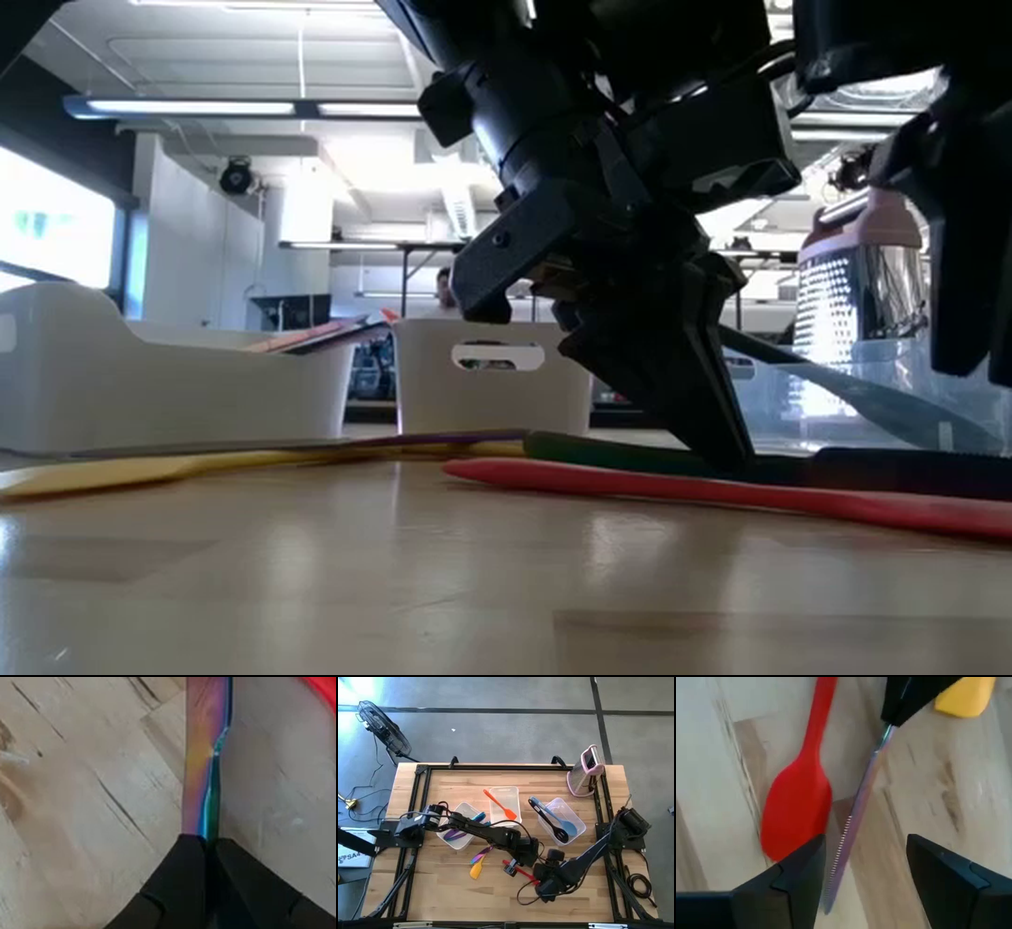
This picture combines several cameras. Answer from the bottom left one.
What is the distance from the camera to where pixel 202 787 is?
0.354 feet

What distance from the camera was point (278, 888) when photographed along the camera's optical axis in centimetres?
7.9

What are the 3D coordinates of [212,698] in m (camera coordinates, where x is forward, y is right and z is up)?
(0.107, 0.011, 0.025)

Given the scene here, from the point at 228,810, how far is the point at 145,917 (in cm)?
5.5

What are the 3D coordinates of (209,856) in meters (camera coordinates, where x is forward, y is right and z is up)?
(0.099, 0.009, -0.012)

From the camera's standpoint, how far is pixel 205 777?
0.350 feet

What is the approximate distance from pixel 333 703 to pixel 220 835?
0.142 ft

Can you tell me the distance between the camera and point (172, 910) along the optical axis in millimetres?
70

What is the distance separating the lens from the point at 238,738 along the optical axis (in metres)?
0.119

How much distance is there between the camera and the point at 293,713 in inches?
4.62

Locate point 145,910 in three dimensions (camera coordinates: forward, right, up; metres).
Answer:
(0.070, -0.003, -0.017)

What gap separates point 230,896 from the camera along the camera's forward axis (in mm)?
83

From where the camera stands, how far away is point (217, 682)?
10.5 centimetres

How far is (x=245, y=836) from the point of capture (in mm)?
117

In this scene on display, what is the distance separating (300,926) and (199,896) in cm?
1.8
